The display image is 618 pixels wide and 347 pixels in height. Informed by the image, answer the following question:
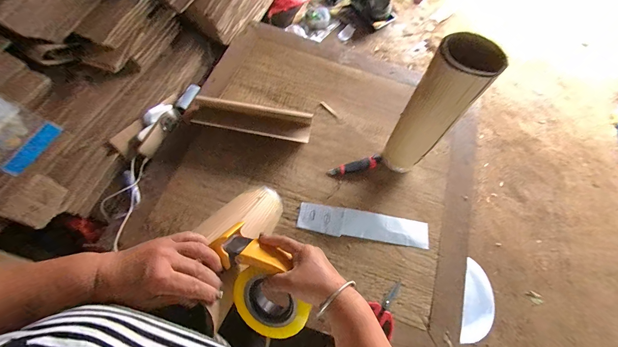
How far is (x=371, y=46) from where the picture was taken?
1839mm

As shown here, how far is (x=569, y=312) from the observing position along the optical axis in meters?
1.345

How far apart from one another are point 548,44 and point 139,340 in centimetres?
277.8

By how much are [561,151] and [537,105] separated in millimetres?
334

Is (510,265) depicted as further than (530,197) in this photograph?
No

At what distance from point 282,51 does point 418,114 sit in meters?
0.616

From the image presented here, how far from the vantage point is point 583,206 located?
1.573 meters

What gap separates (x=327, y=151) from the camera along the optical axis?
89.1 centimetres

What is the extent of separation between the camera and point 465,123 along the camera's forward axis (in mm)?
971

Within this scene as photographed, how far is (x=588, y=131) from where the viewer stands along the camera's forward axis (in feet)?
5.664

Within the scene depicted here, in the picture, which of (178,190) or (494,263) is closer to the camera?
(178,190)

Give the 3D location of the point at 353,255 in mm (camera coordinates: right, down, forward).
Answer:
(126, 232, 759)

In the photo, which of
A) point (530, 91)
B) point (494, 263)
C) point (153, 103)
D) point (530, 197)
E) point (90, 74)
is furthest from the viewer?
point (530, 91)

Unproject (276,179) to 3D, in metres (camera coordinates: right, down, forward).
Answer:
(-0.100, 0.017, 0.834)

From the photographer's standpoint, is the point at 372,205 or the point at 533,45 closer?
the point at 372,205

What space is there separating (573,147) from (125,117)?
2368 millimetres

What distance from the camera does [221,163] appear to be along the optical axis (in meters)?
0.846

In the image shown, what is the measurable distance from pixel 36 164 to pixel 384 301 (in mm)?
931

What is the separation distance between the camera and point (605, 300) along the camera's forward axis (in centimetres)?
139.3

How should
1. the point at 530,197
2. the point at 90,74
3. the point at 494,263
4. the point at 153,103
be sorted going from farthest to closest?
the point at 530,197 > the point at 494,263 > the point at 153,103 > the point at 90,74

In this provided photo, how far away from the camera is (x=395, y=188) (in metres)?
0.846

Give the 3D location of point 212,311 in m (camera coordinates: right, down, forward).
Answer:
(-0.128, 0.184, 0.357)

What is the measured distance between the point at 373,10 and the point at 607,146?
170.4cm
